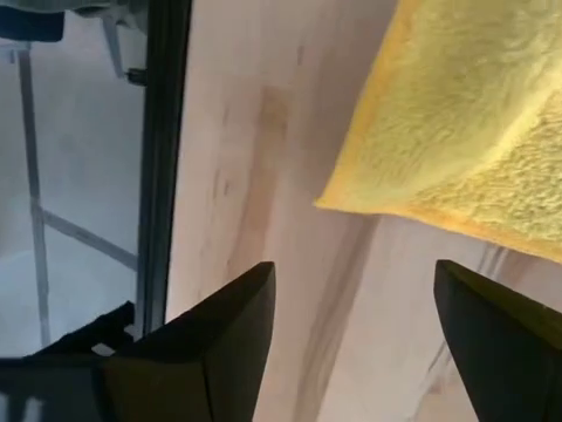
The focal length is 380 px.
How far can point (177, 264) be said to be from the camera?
193 millimetres

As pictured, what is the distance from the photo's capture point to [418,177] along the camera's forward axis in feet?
0.39

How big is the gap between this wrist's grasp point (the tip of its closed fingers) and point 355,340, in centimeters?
5.9

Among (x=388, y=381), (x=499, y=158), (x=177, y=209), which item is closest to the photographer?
(x=499, y=158)

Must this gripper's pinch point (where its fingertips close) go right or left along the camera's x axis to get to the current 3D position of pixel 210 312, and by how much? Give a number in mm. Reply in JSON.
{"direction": "left", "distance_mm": 36}

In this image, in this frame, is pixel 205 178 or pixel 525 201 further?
pixel 205 178

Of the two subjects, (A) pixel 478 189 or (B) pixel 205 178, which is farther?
(B) pixel 205 178

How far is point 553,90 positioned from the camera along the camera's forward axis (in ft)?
0.32

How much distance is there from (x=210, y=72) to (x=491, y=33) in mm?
100

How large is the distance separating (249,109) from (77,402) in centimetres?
12.4

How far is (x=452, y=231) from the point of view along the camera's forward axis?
0.400 feet

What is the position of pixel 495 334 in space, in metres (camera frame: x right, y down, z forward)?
(0.043, 0.025, 0.071)

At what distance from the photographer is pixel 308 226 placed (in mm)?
149

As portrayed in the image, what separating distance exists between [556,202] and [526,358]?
2.51 inches

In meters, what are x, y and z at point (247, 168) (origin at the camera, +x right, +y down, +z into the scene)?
(-0.013, -0.017, 0.156)

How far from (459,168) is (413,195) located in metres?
0.02

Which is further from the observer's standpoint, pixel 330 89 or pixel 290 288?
pixel 290 288

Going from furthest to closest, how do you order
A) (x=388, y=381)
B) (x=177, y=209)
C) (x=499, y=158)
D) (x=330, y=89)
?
(x=177, y=209) → (x=388, y=381) → (x=330, y=89) → (x=499, y=158)

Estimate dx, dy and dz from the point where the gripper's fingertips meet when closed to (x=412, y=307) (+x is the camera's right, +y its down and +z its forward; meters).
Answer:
(0.027, 0.017, 0.030)

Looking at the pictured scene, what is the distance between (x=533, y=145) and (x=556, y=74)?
0.02 meters

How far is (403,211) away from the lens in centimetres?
12.7

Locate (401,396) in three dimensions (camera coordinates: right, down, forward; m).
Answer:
(0.049, 0.076, 0.151)

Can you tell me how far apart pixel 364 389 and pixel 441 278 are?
8.6cm

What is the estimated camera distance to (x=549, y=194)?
0.10 metres

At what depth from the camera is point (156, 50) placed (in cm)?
16.1

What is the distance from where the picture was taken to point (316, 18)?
125mm

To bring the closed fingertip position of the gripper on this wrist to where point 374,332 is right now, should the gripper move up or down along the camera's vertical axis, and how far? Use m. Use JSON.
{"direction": "down", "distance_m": 0.029}
